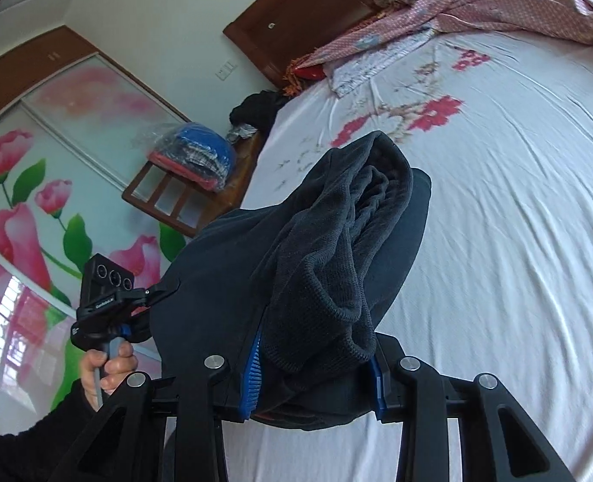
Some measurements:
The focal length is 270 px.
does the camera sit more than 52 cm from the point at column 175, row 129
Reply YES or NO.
YES
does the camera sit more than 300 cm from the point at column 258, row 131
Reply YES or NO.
NO
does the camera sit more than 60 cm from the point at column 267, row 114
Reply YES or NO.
YES
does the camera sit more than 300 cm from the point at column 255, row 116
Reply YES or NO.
NO
